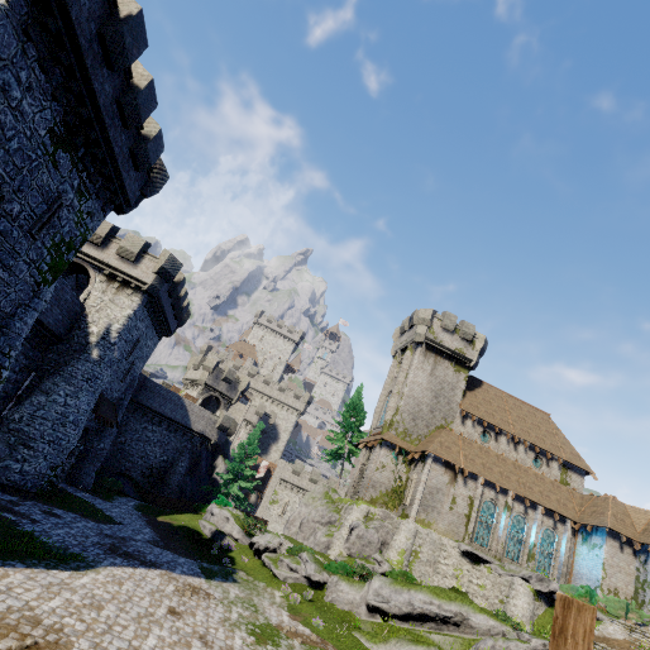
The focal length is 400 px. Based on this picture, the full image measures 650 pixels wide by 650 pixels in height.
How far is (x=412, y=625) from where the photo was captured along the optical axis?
68.3ft

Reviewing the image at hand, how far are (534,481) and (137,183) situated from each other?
39356 millimetres

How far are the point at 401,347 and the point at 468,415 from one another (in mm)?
9949

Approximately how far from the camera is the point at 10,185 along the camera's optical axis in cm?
1288

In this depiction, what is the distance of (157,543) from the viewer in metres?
23.7

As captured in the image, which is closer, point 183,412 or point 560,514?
point 560,514

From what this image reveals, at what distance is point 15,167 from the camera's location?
1282 cm

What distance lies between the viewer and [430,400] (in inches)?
1557

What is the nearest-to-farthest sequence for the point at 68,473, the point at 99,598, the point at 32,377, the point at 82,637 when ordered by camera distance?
the point at 82,637, the point at 99,598, the point at 32,377, the point at 68,473

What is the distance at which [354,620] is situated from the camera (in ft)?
70.4

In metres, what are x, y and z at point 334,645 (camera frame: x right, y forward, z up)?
(0.42, 17.69, -14.38)

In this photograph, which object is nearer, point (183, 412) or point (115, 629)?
point (115, 629)

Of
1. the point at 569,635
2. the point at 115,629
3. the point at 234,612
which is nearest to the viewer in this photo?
the point at 569,635

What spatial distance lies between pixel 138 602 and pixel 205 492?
108ft

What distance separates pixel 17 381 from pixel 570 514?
44.2 metres

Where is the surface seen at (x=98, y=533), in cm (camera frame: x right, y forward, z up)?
(-1162, 2020, -1068)

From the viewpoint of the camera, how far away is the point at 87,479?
31298mm

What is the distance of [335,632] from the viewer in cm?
1903

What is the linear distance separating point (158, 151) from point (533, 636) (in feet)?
94.3

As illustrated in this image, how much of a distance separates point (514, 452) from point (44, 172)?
42.4m

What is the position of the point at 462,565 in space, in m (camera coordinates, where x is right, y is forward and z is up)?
(10.53, 30.74, -18.58)

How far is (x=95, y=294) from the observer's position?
27760 millimetres

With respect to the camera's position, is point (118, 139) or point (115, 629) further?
point (118, 139)
